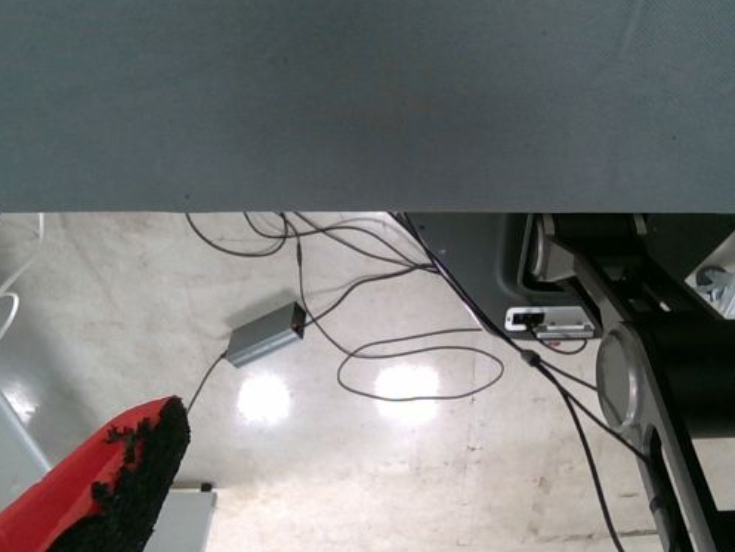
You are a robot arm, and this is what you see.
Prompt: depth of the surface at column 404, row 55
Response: 212 mm.

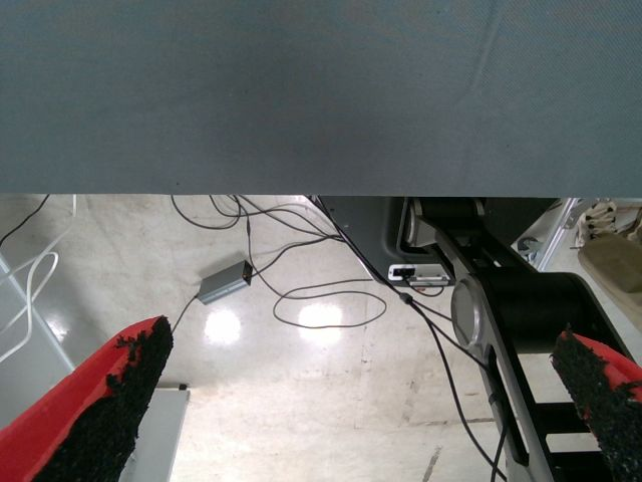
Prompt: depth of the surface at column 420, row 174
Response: 245 mm.

